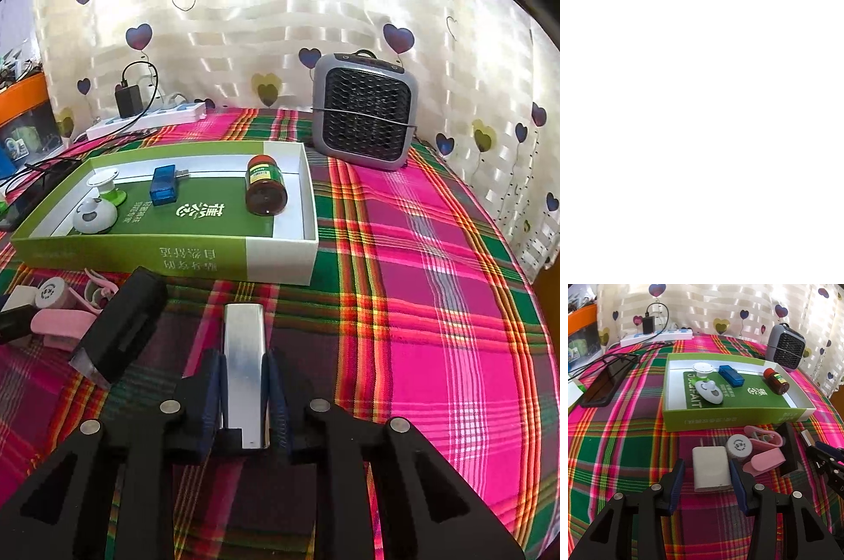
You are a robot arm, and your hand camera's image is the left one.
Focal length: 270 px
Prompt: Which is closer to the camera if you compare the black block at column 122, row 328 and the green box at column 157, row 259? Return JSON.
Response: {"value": "black block"}

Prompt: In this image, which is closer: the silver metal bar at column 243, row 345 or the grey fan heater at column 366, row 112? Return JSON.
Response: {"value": "silver metal bar"}

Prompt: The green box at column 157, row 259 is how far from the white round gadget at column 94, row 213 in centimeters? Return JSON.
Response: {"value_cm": 9.3}

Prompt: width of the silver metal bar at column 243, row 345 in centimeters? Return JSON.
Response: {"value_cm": 1.6}

